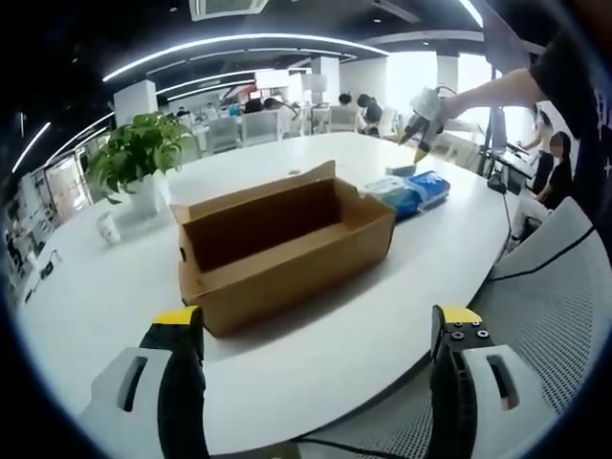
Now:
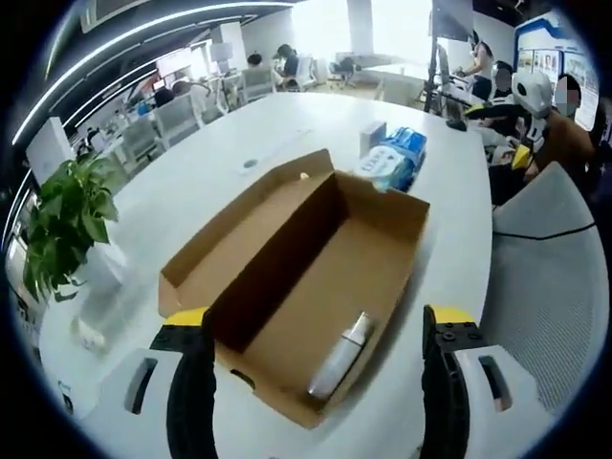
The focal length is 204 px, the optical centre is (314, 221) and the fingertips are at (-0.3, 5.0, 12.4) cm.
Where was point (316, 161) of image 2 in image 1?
[325, 169]
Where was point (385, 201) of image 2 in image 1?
[363, 205]
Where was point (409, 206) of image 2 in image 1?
[381, 211]
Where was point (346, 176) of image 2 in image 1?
[342, 182]
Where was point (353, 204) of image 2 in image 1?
[345, 211]
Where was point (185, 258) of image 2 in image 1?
[209, 205]
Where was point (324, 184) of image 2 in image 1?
[322, 182]
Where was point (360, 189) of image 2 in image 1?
[349, 194]
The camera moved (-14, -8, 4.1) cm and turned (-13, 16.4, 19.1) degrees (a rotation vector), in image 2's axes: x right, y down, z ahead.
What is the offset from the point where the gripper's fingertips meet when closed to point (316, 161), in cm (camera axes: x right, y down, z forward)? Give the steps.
In image 1: (325, 169)
Lens distortion: small
With the camera's turn undone = (325, 169) rotated by (13, -16.4, -19.1) degrees = (236, 123)
Shift in x = 236 - 316 = -80 px
Pixels from centre = 236 - 314 = -78 px
Depth = (focal length * move right - pixels from centre * move ahead) / shift = (204 * (-14) - (-78) * 4.1) / (-80) = (-2856 - (-319.8)) / (-80) = -2536.2 / (-80) = 31.7 cm
Right of the camera ~ 0.2 cm
Down from the camera ~ -9.8 cm
Offset = (right, down, depth) - fingertips = (0.2, -9.8, 31.7) - (-0.3, 5.0, 12.4) = (0.5, -14.8, 19.3) cm
If I closed now, would that point be between the fingertips? no
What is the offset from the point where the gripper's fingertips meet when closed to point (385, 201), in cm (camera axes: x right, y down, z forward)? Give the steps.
In image 1: (363, 205)
Lens distortion: small
With the camera's turn undone = (363, 205) rotated by (13, -16.4, -19.1) degrees = (289, 152)
Shift in x = 289 - 385 = -96 px
Pixels from centre = 289 - 314 = -25 px
Depth = (focal length * move right - pixels from centre * move ahead) / shift = (204 * (-14) - (-25) * 4.1) / (-96) = (-2856 - (-102.5)) / (-96) = -2753.5 / (-96) = 28.7 cm
Right of the camera ~ 10.5 cm
Down from the camera ~ -3.1 cm
Offset = (right, down, depth) - fingertips = (10.5, -3.1, 28.7) - (-0.3, 5.0, 12.4) = (10.8, -8.1, 16.3) cm
If I closed now, would that point be between the fingertips? no
